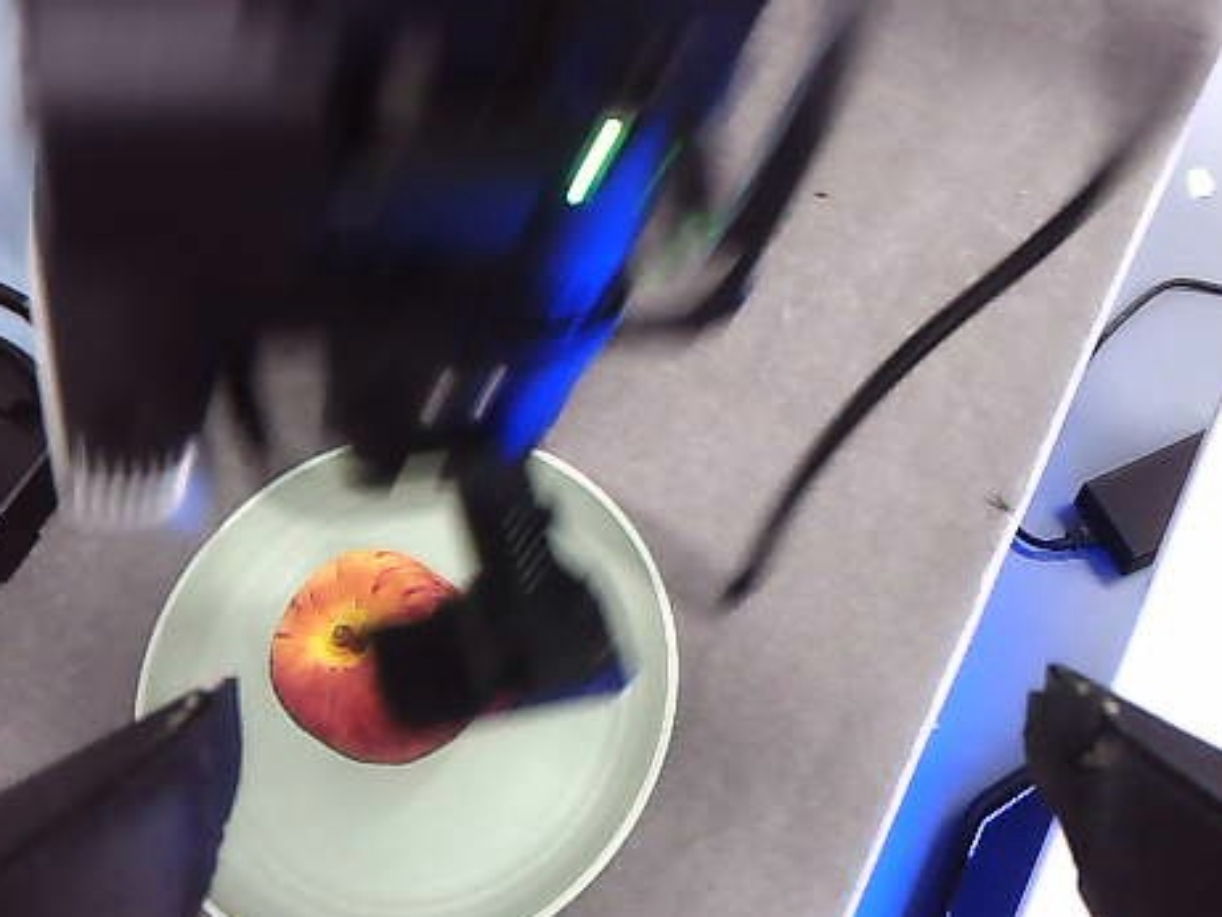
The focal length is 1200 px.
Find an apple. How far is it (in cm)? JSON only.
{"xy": [324, 679], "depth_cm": 40.2}
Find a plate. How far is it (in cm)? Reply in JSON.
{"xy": [361, 870], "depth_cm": 43.4}
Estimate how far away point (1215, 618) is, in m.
0.431
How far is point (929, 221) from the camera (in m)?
0.518
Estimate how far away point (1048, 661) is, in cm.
117.2
